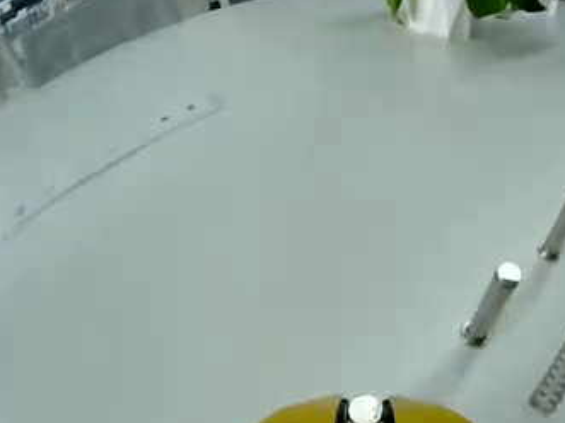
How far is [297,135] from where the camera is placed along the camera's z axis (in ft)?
1.079

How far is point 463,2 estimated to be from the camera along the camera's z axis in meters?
0.464

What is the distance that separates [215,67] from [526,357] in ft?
1.705

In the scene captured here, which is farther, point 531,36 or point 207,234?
point 531,36

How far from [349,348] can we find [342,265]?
0.056 meters

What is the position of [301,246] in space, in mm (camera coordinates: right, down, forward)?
(12, 22, 232)

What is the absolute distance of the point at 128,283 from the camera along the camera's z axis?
0.765 feet

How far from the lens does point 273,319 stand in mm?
196

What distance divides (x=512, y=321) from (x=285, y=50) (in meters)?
0.491

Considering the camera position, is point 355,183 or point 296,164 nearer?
point 355,183

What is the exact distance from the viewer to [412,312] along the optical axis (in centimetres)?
18.3

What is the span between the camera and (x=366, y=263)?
21.3cm

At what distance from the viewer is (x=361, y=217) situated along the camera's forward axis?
242 millimetres

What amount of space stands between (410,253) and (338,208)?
6.2 cm

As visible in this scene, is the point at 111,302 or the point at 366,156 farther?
the point at 366,156

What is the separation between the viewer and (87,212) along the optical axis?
30.2 centimetres

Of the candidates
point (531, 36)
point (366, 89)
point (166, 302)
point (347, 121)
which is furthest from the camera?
point (531, 36)

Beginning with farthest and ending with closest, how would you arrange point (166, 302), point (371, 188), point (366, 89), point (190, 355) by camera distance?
point (366, 89), point (371, 188), point (166, 302), point (190, 355)

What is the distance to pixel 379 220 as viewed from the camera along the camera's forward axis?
23.7cm

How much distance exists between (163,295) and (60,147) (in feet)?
1.111

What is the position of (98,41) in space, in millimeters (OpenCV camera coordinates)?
(-497, -438, 778)

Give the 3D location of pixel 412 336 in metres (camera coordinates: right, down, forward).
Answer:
(0.067, 0.066, 0.173)

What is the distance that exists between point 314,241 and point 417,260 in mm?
67
